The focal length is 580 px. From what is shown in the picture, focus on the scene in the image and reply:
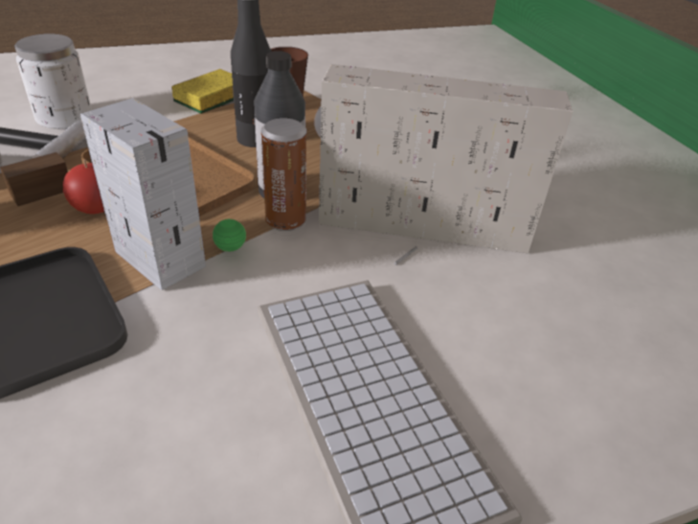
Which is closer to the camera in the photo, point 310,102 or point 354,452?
point 354,452

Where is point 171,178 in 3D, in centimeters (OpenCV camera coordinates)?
(-17.8, -8.4, 58.8)

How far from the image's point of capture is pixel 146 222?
59.4 cm

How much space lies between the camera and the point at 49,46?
0.866 metres

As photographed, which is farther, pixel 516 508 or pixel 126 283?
pixel 126 283

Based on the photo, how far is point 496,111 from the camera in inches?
24.79

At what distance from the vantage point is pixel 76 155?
0.865 metres

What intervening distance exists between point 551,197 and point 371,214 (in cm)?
29.0

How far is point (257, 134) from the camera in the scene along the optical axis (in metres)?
0.751

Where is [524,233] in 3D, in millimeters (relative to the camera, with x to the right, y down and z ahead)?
(217, -36, 720)

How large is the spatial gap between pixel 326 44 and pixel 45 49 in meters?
0.611

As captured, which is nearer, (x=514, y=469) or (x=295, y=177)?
(x=514, y=469)

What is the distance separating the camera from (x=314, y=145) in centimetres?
92.9

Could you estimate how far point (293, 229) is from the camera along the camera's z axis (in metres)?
0.745

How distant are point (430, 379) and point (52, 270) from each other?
44.0 cm

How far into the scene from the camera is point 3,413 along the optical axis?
52.0 centimetres

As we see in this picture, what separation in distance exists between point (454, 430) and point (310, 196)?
0.413 m

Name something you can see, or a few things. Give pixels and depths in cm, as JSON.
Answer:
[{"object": "can", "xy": [284, 173], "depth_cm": 69.0}, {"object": "bottle", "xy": [248, 60], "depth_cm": 82.5}, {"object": "box", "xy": [438, 155], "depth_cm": 67.4}]
